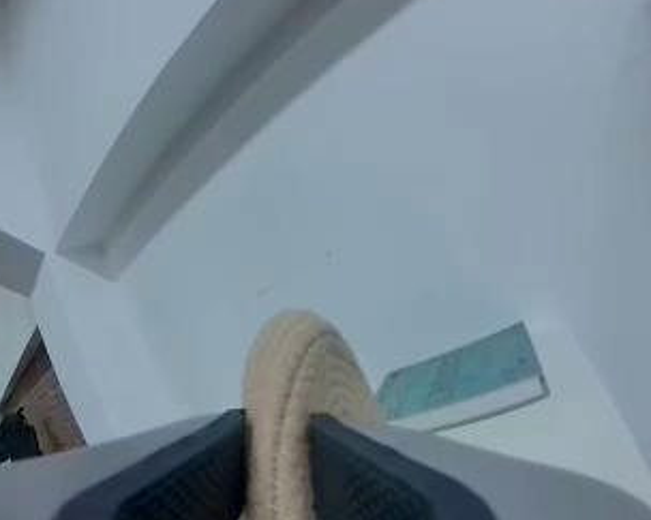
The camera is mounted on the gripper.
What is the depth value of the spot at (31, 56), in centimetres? 78.2 cm
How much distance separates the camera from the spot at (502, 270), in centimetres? 48.5 cm
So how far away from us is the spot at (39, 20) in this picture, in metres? 0.737 m
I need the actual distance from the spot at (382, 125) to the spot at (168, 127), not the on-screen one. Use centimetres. 49.6 cm
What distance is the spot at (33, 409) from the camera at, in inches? 77.5 in
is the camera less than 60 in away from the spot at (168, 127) yes
